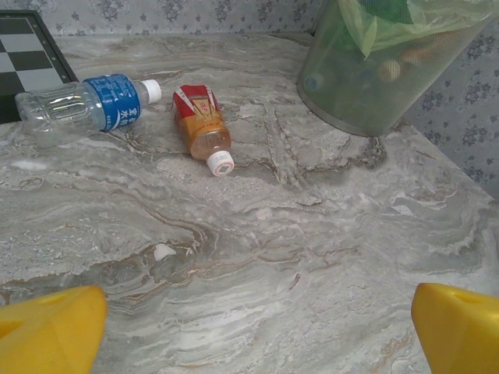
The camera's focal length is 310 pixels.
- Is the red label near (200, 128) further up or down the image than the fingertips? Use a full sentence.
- The red label near (200, 128) is further up in the image.
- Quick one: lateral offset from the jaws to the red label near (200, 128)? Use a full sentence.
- Laterally, the red label near (200, 128) lies away from the gripper tips by 2.7 in left.
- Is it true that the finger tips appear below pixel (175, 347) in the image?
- Nope.
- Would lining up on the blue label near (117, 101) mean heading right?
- nope
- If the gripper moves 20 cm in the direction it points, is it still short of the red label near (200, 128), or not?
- yep
